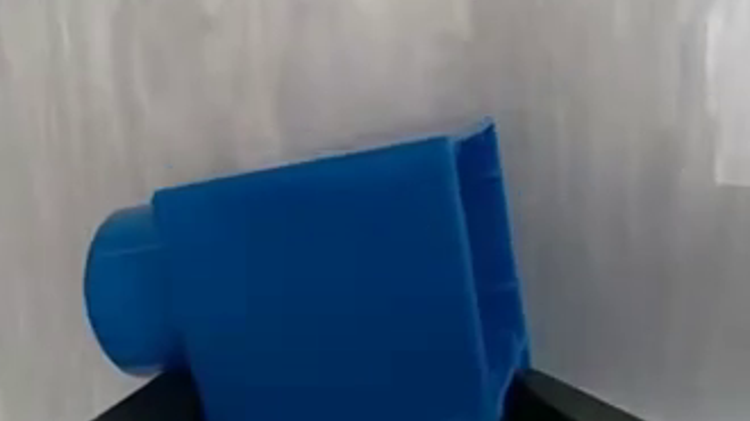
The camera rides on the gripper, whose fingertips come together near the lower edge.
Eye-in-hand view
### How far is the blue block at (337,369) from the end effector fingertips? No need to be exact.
My estimate: 0.03 metres.

